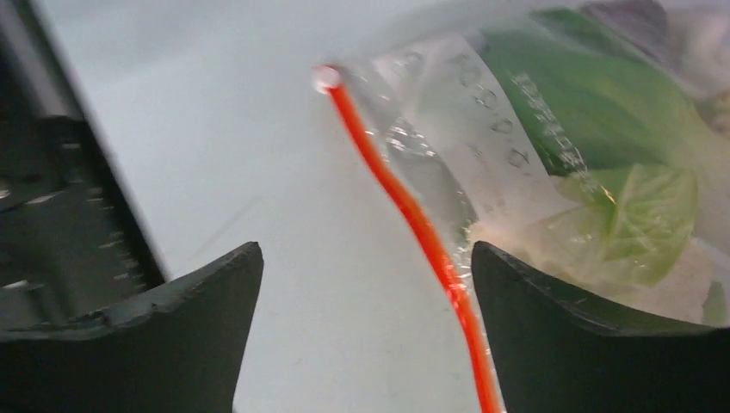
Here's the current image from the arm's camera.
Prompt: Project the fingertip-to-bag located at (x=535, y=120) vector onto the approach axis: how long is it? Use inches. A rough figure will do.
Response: 3

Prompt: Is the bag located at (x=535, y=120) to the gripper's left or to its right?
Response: right

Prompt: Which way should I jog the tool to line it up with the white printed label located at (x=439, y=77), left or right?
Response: right

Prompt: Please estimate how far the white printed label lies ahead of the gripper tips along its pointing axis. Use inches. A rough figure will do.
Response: 4

